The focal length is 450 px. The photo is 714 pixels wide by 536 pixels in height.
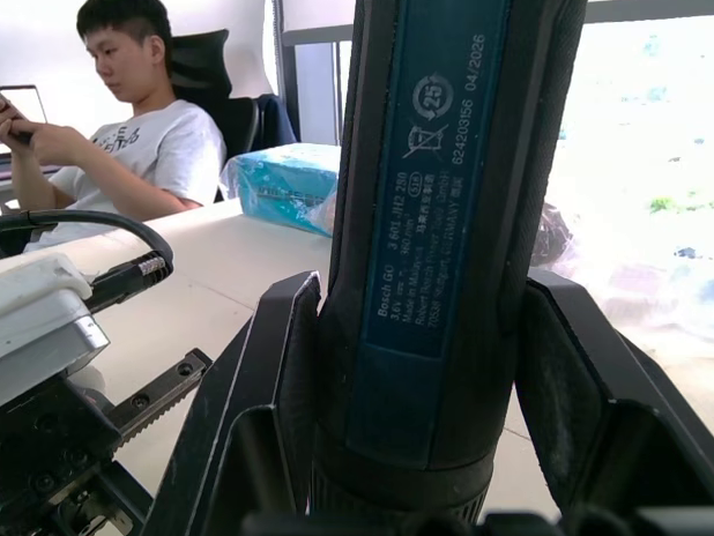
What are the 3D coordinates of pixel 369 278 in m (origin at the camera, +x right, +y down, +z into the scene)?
(0.002, 0.002, 0.073)

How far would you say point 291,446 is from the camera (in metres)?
0.07

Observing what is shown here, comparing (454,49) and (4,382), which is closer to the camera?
(454,49)

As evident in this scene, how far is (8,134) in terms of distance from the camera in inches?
32.45

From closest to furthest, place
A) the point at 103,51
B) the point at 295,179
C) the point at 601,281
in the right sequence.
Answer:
the point at 601,281 → the point at 295,179 → the point at 103,51

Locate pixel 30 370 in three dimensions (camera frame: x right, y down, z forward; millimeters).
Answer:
(-73, 23, 100)

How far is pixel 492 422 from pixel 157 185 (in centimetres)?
94.1

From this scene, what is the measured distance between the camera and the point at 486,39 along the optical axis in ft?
0.20

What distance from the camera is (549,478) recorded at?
7.0 cm

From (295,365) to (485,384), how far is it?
3.2 cm

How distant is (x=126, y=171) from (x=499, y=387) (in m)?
0.94

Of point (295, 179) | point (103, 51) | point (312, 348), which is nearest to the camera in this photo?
point (312, 348)

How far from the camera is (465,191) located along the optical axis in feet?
0.22

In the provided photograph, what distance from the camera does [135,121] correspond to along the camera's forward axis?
0.99m

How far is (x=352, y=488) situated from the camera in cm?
8.6

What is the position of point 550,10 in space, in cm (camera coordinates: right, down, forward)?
(2.7, -3.6, 6.2)

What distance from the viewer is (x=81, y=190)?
935 mm

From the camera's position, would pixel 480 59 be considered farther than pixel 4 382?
No

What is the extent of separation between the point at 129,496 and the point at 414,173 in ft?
0.45

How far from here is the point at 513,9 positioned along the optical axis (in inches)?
2.39

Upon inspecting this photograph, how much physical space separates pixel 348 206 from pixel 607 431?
0.05 m

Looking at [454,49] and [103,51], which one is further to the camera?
[103,51]

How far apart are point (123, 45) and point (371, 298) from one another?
1089 mm
